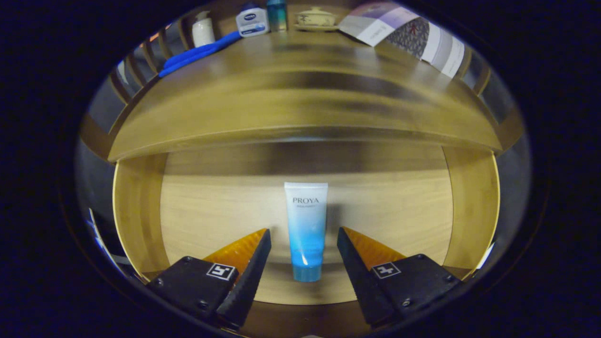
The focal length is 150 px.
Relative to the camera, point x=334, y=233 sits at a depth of 0.146 metres.
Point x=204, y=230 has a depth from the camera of 0.149 metres.
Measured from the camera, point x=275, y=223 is 0.152 metres away.
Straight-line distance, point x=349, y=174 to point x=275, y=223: 0.099 metres.
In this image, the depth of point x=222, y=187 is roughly 0.163 metres.
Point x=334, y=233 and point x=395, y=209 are 0.078 metres apart.
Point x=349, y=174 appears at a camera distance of 0.156 metres.
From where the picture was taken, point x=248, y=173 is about 0.164 metres away.
